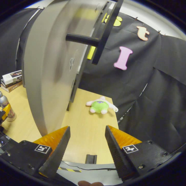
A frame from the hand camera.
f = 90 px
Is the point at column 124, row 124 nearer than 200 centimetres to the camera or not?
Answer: yes
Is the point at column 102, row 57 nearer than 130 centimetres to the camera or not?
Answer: yes
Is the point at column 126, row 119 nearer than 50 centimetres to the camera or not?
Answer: no
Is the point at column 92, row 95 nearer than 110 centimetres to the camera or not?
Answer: yes
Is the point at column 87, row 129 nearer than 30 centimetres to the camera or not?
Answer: no
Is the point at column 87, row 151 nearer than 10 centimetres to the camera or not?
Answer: no
